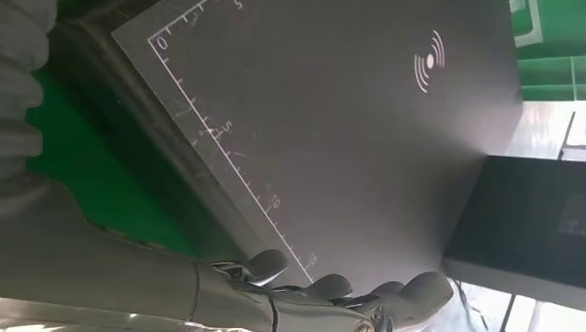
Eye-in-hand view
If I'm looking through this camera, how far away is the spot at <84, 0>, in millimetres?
164
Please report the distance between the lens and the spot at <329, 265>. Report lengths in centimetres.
26.0
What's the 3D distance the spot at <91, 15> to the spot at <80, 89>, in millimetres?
33
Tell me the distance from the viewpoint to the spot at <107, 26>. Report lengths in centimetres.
16.2
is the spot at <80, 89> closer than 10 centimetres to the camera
no
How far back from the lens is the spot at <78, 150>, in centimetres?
19.3
